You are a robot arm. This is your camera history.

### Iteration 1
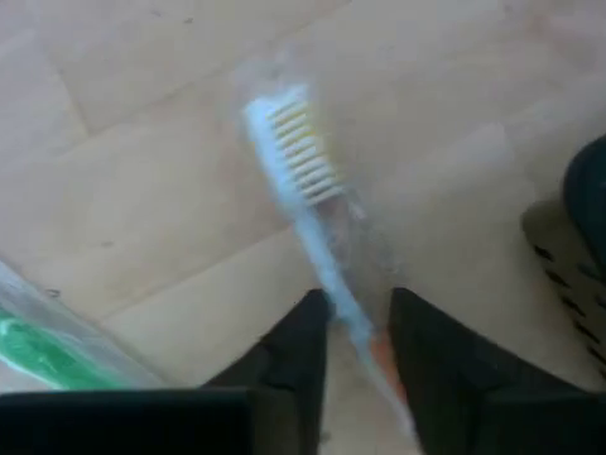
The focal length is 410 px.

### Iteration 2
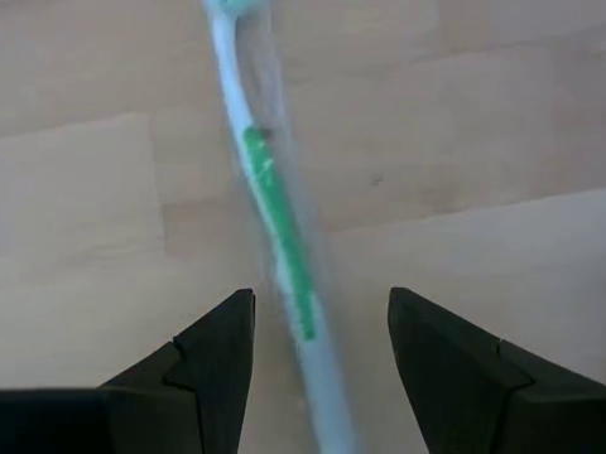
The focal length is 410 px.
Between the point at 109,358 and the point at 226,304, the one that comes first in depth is the point at 226,304.
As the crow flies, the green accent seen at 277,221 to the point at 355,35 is 2.4in.
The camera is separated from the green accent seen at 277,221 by 4.6in.

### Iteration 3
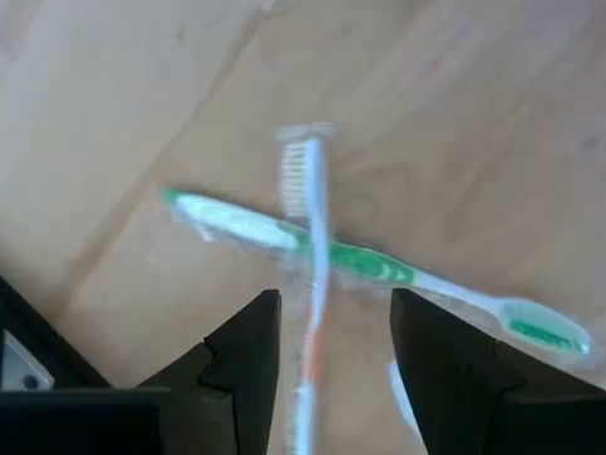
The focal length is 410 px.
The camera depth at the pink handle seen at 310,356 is 7.9in.

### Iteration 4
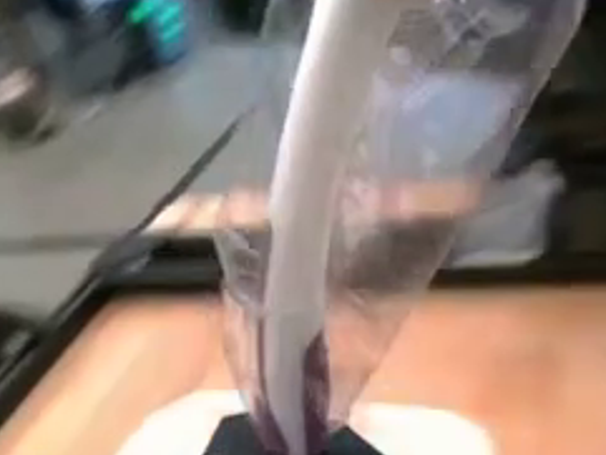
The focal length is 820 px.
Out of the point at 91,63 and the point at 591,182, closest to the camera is the point at 591,182.

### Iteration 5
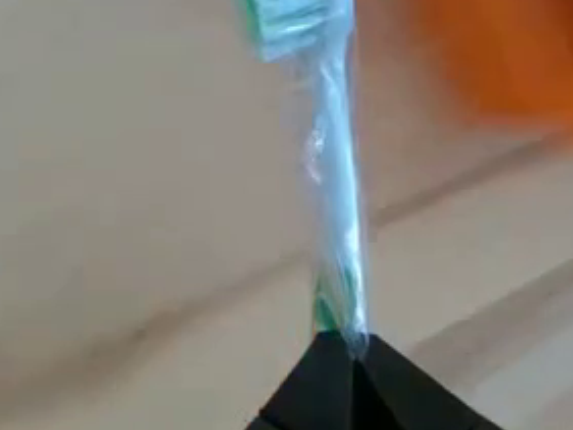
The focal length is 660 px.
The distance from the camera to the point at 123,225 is 7.2in.
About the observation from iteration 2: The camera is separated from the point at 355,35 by 4.8in.
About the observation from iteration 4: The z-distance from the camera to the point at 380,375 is 19.1in.
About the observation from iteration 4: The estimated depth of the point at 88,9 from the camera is 185.0in.
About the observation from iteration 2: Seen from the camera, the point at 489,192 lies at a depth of 4.7in.
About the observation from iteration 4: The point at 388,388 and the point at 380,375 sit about 0.5in from each other.
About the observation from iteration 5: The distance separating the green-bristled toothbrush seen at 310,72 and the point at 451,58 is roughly 2.0in.
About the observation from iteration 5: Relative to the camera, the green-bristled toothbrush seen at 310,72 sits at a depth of 7.9in.
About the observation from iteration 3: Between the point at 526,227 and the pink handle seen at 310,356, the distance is 4.4in.
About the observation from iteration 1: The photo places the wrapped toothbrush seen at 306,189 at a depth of 4.1in.
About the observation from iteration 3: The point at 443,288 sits 6.7in from the camera.
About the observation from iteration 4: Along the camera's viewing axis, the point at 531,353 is 18.8in out.
